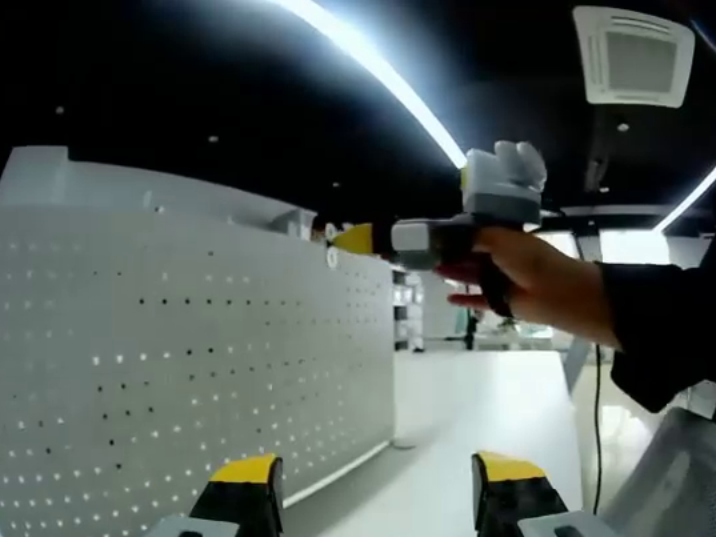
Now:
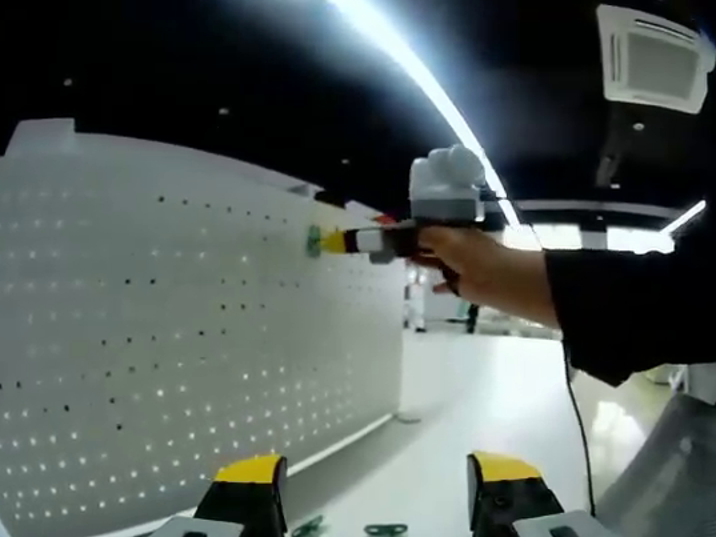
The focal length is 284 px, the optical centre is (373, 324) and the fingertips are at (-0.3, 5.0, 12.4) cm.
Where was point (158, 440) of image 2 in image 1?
[156, 477]
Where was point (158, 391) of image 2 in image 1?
[155, 432]
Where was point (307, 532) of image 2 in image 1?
out of view
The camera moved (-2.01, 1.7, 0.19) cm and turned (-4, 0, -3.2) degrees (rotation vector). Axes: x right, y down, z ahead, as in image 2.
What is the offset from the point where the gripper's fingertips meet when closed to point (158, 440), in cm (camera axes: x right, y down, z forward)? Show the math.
In image 1: (156, 477)
Lens distortion: too large to triangulate
Depth by eye ≈ 19.9 cm
Right of the camera ≈ -20.9 cm
Down from the camera ≈ 11.2 cm
From the fingertips = (right, down, depth) − fingertips = (-20.9, 11.2, 19.9) − (-0.3, 5.0, 12.4) = (-20.6, 6.2, 7.5) cm
Would the fingertips close on that exact spot? no
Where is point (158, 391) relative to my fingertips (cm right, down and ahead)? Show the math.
In image 1: (155, 432)
Lens distortion: too large to triangulate
Depth by eye ≈ 20.4 cm
Right of the camera ≈ -20.2 cm
Down from the camera ≈ 6.2 cm
From the fingertips = (right, down, depth) − fingertips = (-20.2, 6.2, 20.4) − (-0.3, 5.0, 12.4) = (-19.9, 1.2, 8.0) cm
Would the fingertips close on that exact spot? no
